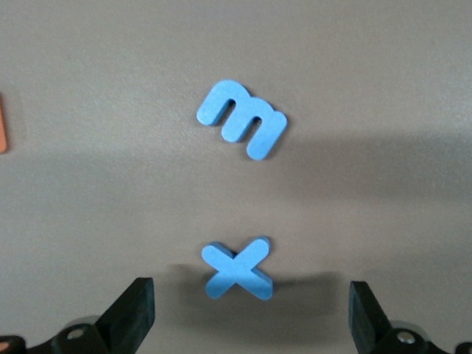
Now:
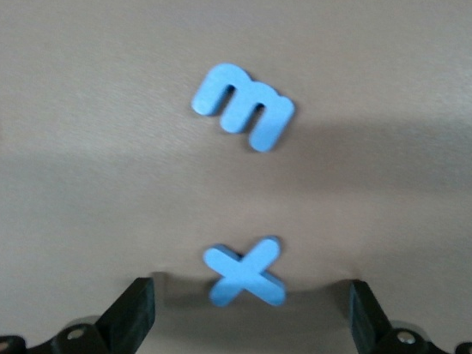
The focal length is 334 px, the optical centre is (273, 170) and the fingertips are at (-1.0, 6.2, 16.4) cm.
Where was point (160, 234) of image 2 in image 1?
[163, 230]
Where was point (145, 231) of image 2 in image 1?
[149, 227]
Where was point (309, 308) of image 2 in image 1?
[295, 302]
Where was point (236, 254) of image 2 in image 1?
[230, 251]
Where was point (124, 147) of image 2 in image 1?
[133, 151]
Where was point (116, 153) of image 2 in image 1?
[126, 156]
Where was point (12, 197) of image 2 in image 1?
[31, 191]
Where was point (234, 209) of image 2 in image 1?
[230, 211]
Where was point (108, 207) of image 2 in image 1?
[117, 204]
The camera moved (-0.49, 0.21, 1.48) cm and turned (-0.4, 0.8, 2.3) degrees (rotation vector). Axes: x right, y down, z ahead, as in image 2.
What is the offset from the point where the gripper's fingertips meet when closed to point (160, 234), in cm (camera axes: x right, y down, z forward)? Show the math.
Same point in image 1: (163, 230)
Lens distortion: small
Without the rotation = (163, 230) rotated by (0.4, -0.8, -2.3) degrees = (160, 232)
Disparity in y = 232 - 234 = -2 px, too small to triangulate
Depth: about 14.8 cm
Right of the camera = (x - centre x) * depth / focal length = (160 - 273) * 14.8 / 334 = -5.0 cm
Down from the camera = (y - centre y) * depth / focal length = (234 - 170) * 14.8 / 334 = 2.8 cm
From the fingertips = (right, down, depth) - fingertips = (-5.0, 2.8, 14.8) - (-1.0, 6.2, 16.4) = (-4.0, -3.4, -1.6) cm
Between the fingers? no
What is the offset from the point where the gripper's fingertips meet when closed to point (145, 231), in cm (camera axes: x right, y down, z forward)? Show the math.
Same point in image 1: (149, 227)
Lens distortion: small
Without the rotation = (149, 227) rotated by (0.4, -0.8, -2.3) degrees = (146, 230)
Disparity in x = 146 - 145 = 1 px, too small to triangulate
Depth: about 14.8 cm
Right of the camera = (x - centre x) * depth / focal length = (145 - 273) * 14.8 / 334 = -5.7 cm
Down from the camera = (y - centre y) * depth / focal length = (231 - 170) * 14.8 / 334 = 2.7 cm
From the fingertips = (right, down, depth) - fingertips = (-5.7, 2.7, 14.8) - (-1.0, 6.2, 16.4) = (-4.7, -3.5, -1.6) cm
Between the fingers? no
